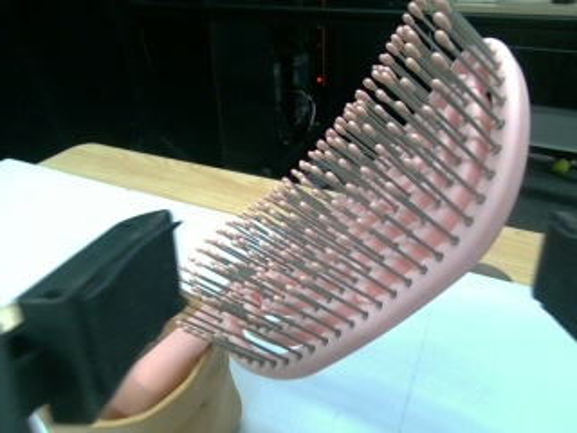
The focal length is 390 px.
The spot at pixel column 54, row 92 lies at roughly 124 cm from the camera.
The spot at pixel column 550, row 98 lies at roughly 131 cm from the camera.
The spot at pixel column 18, row 105 lies at roughly 118 cm from the camera.
The spot at pixel column 119, row 78 lies at roughly 135 cm from the camera.
The spot at pixel column 523, row 248 lies at roughly 32 cm from the camera.
